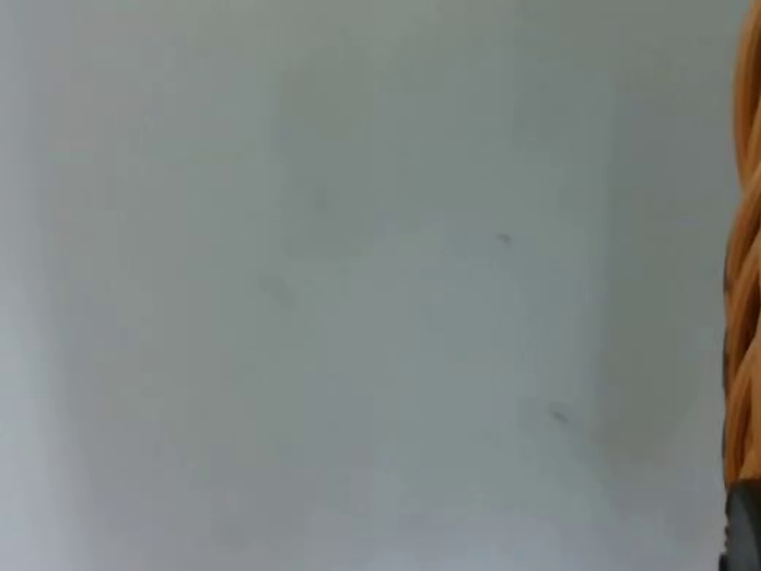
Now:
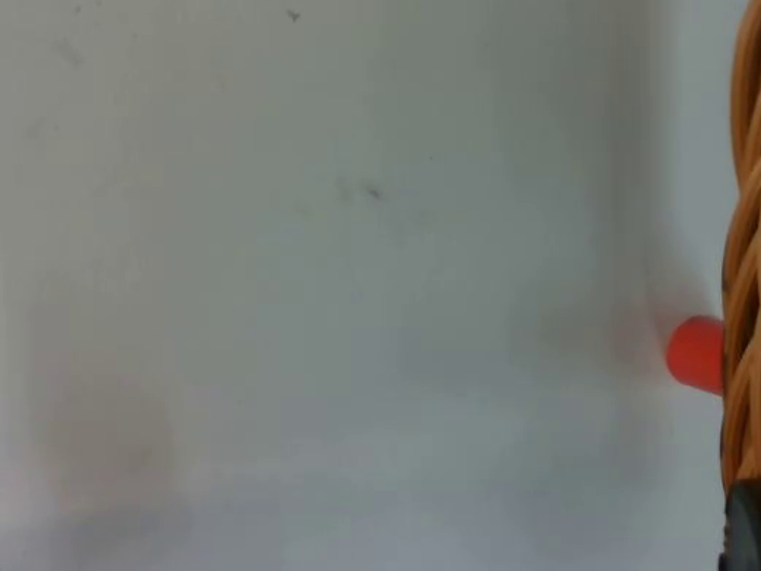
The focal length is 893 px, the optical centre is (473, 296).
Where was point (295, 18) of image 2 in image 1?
[506, 239]
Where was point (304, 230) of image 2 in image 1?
[493, 462]
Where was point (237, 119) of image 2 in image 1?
[440, 349]
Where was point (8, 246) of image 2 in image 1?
[197, 502]
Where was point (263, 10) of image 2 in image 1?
[476, 233]
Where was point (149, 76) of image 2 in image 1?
[359, 309]
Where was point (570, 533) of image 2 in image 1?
out of view
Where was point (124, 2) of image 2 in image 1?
[342, 231]
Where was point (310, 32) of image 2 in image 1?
[519, 253]
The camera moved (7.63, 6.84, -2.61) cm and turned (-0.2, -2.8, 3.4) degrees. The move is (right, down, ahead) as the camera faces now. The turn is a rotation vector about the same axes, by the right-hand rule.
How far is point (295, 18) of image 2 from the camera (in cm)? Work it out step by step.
In image 1: (506, 239)
Lens distortion: small
Without the rotation = (506, 239) rotated by (0.2, 2.8, -3.4) degrees = (546, 233)
Parallax in x = 546 - 295 = 251 px
Pixels from centre = 546 - 473 = 73 px
Depth = (focal length * move right - pixels from centre * move ahead) / parallax = (893 * 7.63 - 73 * (-2.61)) / 251 = (6813.59 - (-190.53)) / 251 = 7004.12 / 251 = 27.9 cm
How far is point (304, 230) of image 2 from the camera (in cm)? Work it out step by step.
In image 1: (493, 462)
Lens distortion: small
Without the rotation = (493, 462) rotated by (0.2, 2.8, -3.4) degrees = (546, 456)
Parallax in x = 546 - 304 = 242 px
Pixels from centre = 546 - 473 = 73 px
Depth = (focal length * move right - pixels from centre * move ahead) / parallax = (893 * 7.63 - 73 * (-2.61)) / 242 = (6813.59 - (-190.53)) / 242 = 7004.12 / 242 = 28.9 cm
